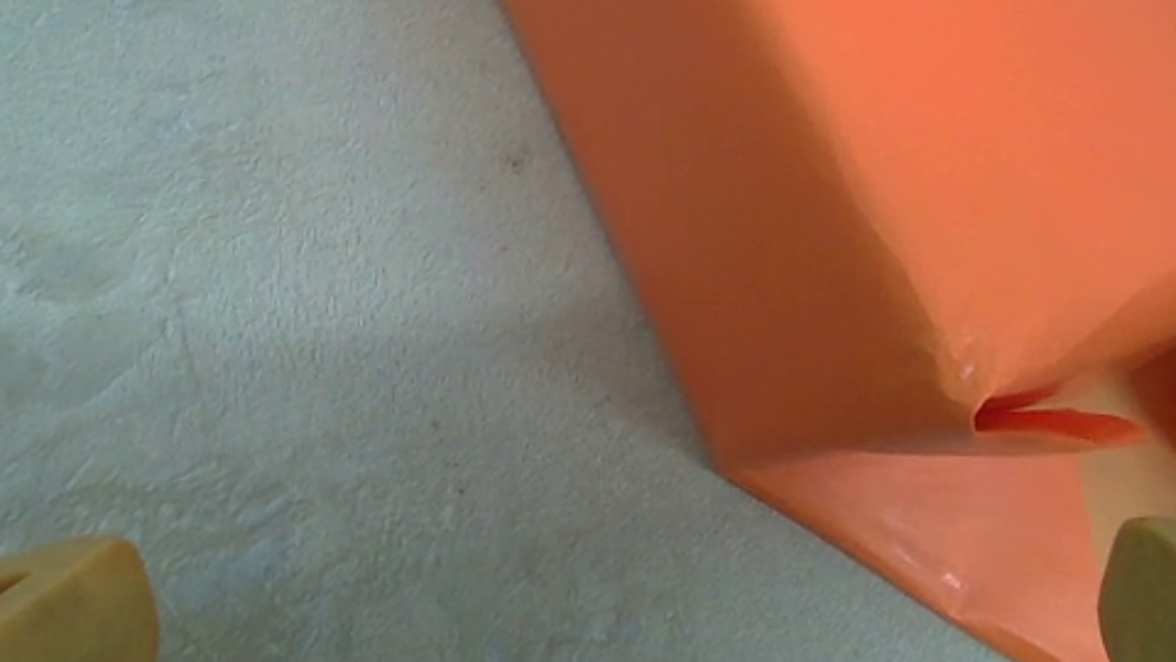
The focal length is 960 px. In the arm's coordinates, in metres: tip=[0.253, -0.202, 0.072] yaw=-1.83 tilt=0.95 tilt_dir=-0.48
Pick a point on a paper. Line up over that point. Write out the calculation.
Paper: pixel (939, 8)
Where the gripper would land: (503, 613)
Gap right in the image ≈ 0.034 m
Gap up in the image ≈ 0.065 m
Image right, in the arm's axes = (cos(yaw), sin(yaw)) = (cos(-1.83), sin(-1.83)) = (-0.256, -0.967)
Image up, in the arm's axes = (-sin(yaw), cos(yaw)) = (0.967, -0.256)
Move = gap right × image right + gap up × image up = 0.034 × (-0.256, -0.967) + 0.065 × (0.967, -0.256) = (0.054, -0.050) m
Target = tip + move = (0.253, -0.202) + (0.054, -0.050) = (0.307, -0.252) m
Length of the move = √(0.054² + (-0.050)²) = 0.074 m
Lined up before moving (within 0.02 m)? 0.074 ≥ 0.02, so no
